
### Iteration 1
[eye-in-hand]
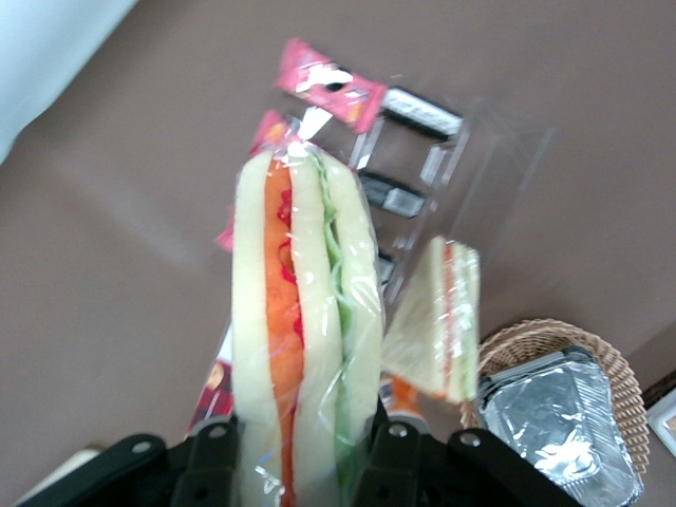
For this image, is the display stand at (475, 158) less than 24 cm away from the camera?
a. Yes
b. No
b

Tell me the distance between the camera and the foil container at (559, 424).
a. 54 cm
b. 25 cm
a

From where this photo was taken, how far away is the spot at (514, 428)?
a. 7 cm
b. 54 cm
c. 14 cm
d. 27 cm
b


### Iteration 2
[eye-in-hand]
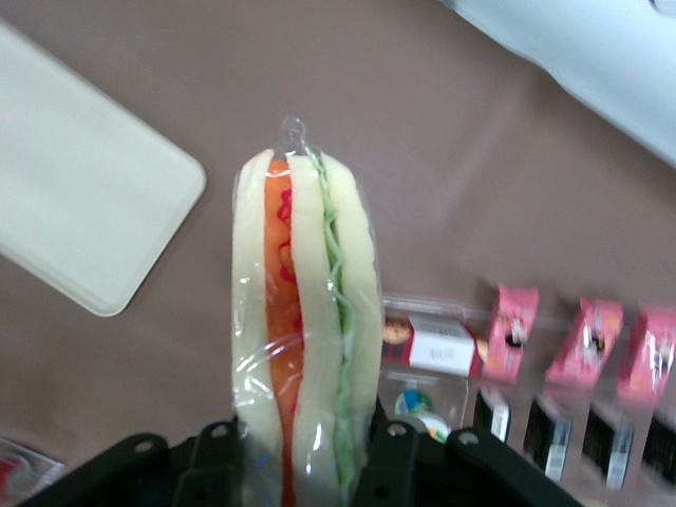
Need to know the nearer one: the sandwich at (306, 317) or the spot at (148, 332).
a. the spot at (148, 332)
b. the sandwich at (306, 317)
b

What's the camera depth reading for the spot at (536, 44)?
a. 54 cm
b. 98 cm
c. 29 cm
a

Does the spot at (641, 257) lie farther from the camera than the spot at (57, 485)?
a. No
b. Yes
b

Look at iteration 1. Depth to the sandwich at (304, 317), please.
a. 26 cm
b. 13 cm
b


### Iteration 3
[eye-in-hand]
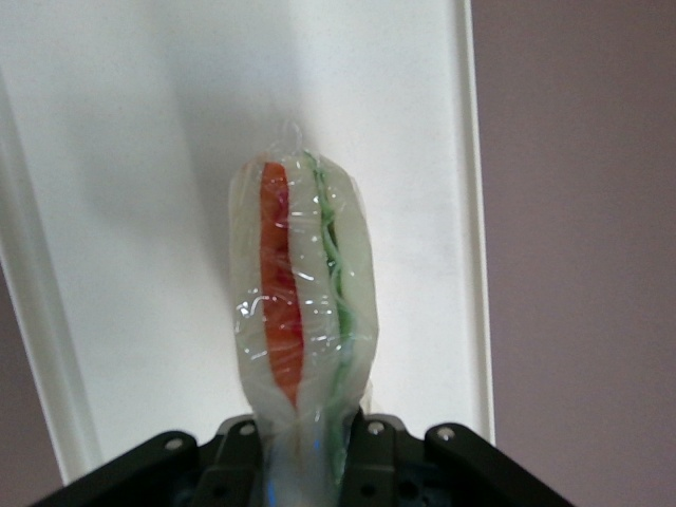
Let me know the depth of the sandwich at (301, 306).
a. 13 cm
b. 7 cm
a

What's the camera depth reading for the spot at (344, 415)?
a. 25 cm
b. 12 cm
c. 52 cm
b

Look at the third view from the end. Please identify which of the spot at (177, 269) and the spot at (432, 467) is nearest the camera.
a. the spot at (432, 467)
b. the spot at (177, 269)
a

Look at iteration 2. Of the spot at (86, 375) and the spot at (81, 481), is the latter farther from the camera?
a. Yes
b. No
b


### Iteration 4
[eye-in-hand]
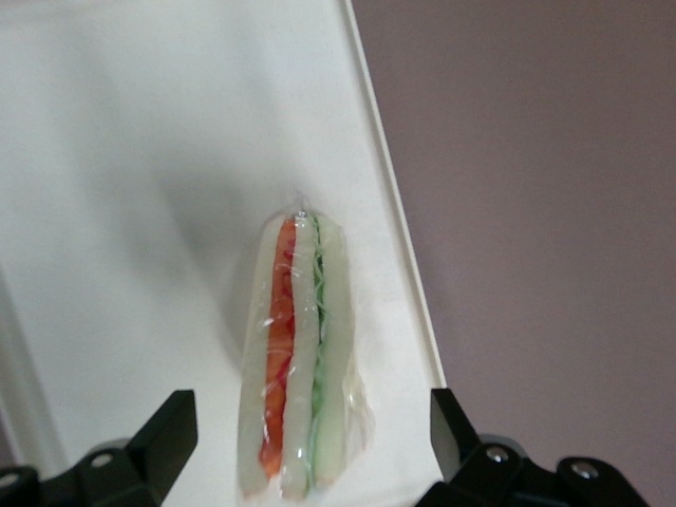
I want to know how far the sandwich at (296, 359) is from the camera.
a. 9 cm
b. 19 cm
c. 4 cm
b

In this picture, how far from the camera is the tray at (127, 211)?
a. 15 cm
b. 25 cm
b

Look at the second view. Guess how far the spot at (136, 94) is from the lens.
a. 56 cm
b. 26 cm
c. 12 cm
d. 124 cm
a

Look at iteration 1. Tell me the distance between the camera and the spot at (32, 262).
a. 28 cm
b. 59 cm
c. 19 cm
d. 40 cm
b

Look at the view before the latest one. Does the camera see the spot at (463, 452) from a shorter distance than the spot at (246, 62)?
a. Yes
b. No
a

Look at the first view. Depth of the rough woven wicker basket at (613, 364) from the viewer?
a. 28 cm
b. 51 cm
b

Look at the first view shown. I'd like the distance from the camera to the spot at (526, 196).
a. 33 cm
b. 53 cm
b

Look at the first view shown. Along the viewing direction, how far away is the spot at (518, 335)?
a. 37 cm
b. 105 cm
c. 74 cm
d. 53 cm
d

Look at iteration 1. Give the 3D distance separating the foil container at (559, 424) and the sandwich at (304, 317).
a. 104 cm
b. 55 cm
b

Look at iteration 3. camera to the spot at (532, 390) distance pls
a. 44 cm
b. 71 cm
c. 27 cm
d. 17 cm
c

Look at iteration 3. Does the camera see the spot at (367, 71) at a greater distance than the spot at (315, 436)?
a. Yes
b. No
a

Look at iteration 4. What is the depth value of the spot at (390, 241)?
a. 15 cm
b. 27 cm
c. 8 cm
b

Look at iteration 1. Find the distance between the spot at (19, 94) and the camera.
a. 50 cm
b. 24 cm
a

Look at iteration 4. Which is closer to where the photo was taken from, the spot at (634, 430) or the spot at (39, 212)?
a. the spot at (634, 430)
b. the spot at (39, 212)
b

